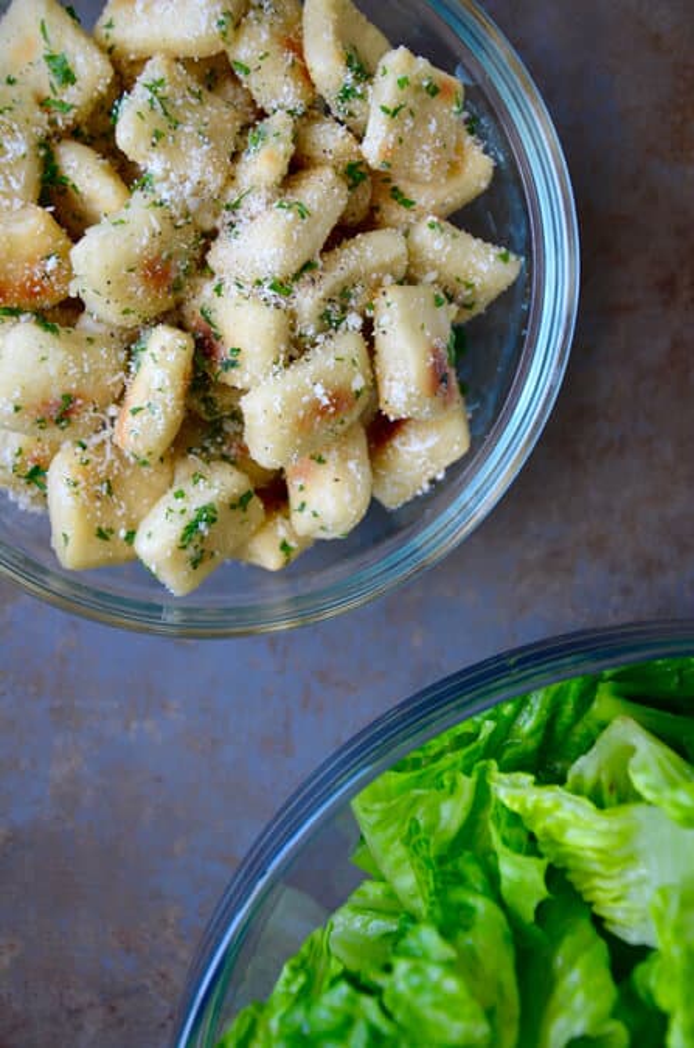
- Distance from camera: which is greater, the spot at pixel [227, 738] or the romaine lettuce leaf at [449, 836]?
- The spot at pixel [227, 738].
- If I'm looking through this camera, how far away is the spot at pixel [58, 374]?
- 41.3 cm.
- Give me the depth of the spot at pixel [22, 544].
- 47.0 cm.
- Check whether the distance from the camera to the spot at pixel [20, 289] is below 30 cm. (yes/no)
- No.
